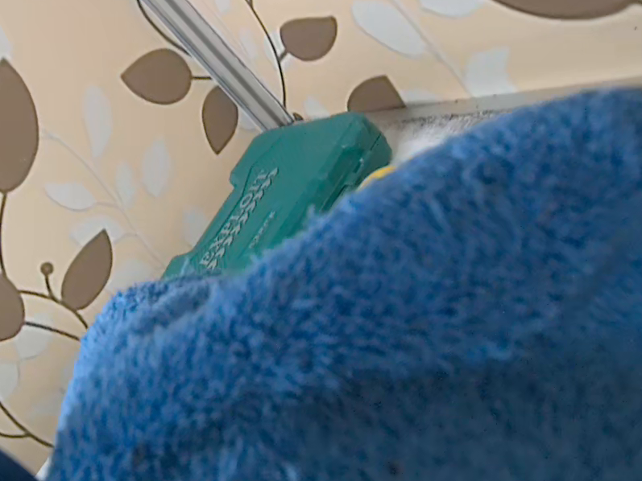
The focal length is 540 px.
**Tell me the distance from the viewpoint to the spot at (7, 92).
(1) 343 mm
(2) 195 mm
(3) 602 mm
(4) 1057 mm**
3

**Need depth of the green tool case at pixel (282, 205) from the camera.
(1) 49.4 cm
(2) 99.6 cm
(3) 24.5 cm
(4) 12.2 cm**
1

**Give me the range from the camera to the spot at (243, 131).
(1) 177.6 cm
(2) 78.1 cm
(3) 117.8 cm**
2

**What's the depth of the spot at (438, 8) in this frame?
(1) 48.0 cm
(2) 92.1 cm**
1

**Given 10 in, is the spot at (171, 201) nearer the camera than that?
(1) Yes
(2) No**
2

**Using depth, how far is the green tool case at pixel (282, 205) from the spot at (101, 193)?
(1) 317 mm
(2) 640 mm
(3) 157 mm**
1

